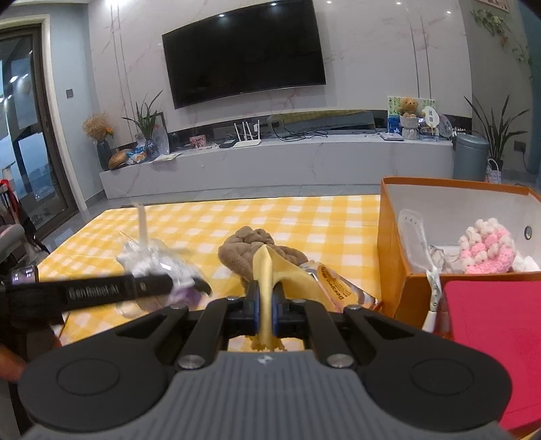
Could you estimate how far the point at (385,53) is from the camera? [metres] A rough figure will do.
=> 1.28 m
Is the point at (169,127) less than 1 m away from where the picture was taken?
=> no
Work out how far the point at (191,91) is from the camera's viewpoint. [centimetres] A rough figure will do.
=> 167 cm
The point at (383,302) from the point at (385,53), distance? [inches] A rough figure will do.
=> 70 in
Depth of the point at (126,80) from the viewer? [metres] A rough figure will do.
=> 1.80 m
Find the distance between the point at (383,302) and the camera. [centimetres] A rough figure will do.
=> 26 cm
